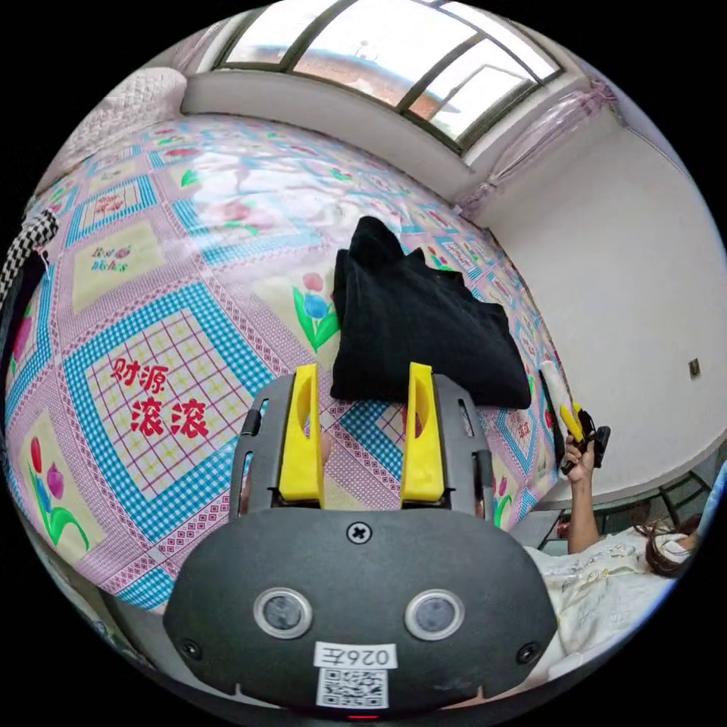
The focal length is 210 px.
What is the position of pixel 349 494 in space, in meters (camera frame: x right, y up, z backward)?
(-0.023, -0.154, -0.235)

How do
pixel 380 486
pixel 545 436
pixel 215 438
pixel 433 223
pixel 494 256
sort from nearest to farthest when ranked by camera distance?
pixel 215 438
pixel 380 486
pixel 545 436
pixel 433 223
pixel 494 256

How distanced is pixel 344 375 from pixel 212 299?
0.208 meters

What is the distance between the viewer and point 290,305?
28.9 centimetres

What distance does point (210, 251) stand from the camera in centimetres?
24.9

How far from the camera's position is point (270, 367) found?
0.243 metres

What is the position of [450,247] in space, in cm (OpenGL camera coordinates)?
(38.2, 56.4, -84.4)

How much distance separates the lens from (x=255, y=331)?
249 mm

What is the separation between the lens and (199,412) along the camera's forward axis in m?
0.184

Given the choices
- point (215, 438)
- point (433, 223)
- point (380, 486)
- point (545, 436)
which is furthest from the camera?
point (433, 223)

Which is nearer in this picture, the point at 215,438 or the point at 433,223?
the point at 215,438

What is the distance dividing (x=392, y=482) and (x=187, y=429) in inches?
10.18

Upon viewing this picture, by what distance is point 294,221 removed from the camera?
14.51 inches

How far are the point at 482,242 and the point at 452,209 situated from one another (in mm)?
383

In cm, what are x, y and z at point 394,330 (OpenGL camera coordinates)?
(4.0, 5.9, -31.6)

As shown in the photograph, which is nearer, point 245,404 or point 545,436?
point 245,404

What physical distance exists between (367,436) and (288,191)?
23.18 inches

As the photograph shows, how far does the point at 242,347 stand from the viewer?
0.233 meters

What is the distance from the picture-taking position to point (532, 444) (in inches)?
20.41

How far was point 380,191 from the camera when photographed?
2.414ft

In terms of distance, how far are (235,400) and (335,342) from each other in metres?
0.156

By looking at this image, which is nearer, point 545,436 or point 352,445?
point 352,445

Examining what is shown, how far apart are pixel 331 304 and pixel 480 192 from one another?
6.009 feet
